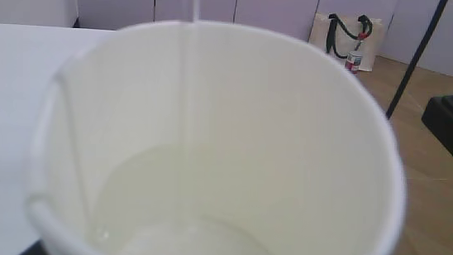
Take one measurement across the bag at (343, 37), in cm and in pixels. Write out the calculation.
True span ≈ 32.8 cm
Edges: (312, 28), (379, 47)
Apparent span = √((379 − 312)² + (47 − 28)²) = 70 px
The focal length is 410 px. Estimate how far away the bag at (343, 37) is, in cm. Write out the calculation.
Depth = focal length × true span / apparent span = 410 × 32.8 / 70 = 192.1 cm
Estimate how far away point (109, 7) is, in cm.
166.3
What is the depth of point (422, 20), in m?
1.81
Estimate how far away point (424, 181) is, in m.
1.31
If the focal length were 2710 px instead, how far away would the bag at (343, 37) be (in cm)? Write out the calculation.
Depth = focal length × true span / apparent span = 2710 × 32.8 / 70 = 1269.8 cm
